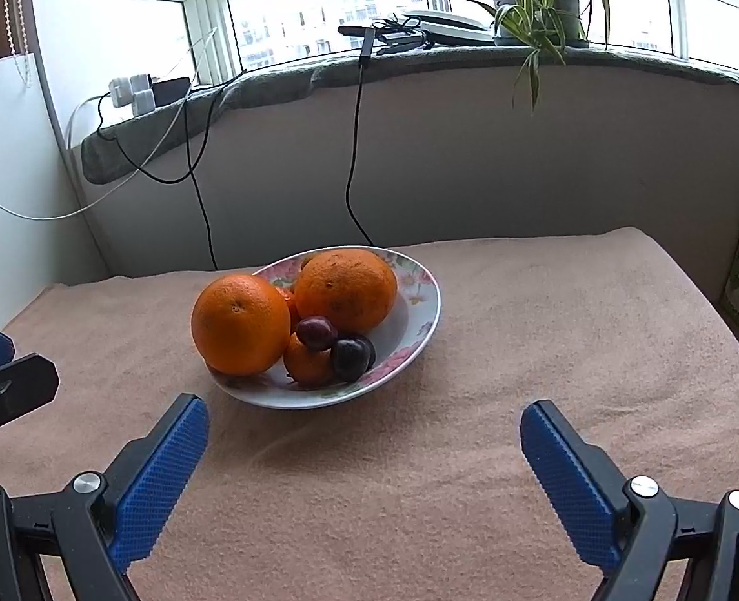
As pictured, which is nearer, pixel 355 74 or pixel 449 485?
pixel 449 485

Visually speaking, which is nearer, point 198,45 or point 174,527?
point 174,527

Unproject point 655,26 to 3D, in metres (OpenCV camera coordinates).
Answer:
(1.009, -0.942, 0.858)

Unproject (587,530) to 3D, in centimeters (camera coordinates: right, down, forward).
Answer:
(4.6, 4.9, 6.5)

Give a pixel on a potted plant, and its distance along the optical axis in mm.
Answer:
[537, 6], 293 mm

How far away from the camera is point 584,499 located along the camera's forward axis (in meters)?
0.069

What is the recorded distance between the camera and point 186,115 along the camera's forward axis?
0.465 metres

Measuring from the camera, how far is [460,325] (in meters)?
0.296

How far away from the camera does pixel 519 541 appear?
15.4 cm

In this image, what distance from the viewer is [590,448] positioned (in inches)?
3.13

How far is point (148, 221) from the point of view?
559mm

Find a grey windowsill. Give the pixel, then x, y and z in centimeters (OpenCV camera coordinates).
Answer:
(295,77), at (-9.1, -27.9, 43.6)

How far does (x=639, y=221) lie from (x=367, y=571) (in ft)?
1.953

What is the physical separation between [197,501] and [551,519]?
0.193 meters

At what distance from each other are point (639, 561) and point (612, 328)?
0.840 feet

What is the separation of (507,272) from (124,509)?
0.334 meters

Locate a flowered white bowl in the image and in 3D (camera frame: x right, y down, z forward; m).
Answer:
[415,309], at (0.033, 0.006, 0.283)

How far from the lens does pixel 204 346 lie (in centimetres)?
21.9

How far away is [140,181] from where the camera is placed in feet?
1.711
